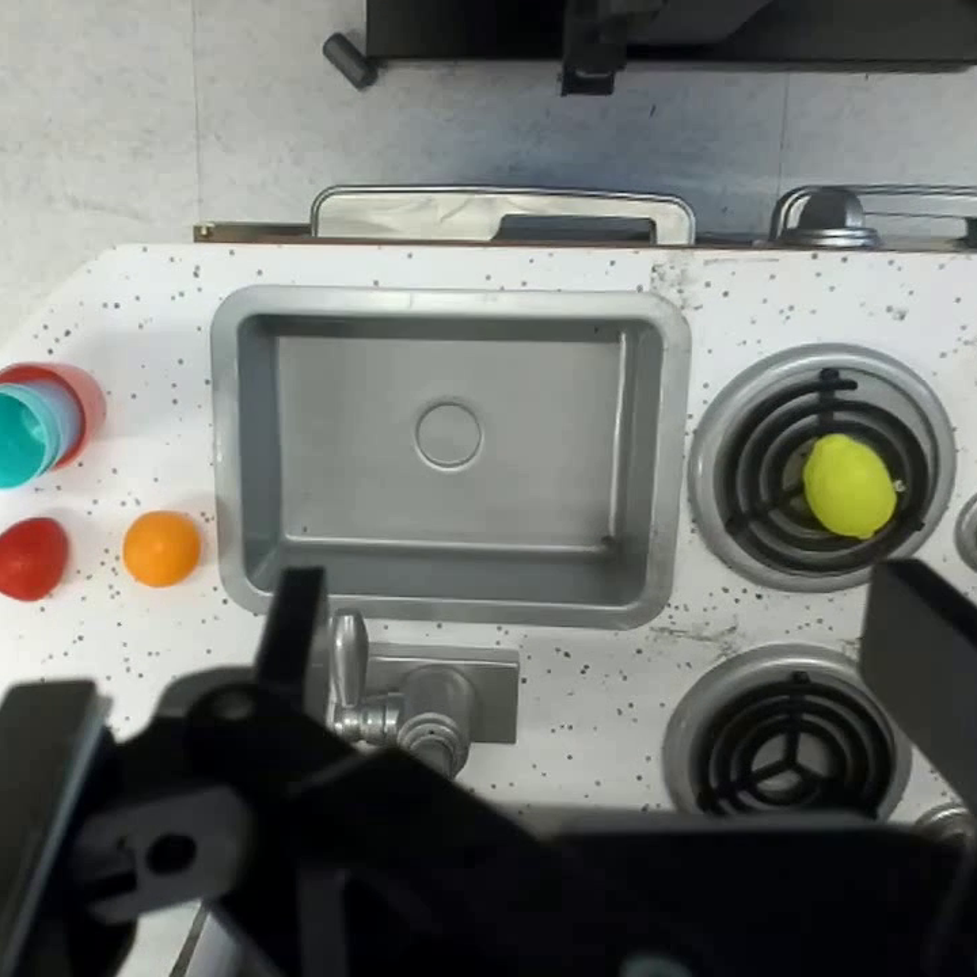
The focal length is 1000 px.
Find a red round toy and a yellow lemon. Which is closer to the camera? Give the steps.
Red round toy: at (27, 557), depth: about 54.2 cm
Yellow lemon: at (850, 486), depth: about 48.7 cm
Comparison: 48.7 < 54.2
Closer to the camera: yellow lemon
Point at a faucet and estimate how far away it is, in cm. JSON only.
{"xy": [432, 700], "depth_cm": 52.1}
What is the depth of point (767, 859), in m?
0.091
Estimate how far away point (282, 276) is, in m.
0.523
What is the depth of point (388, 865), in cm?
8.3
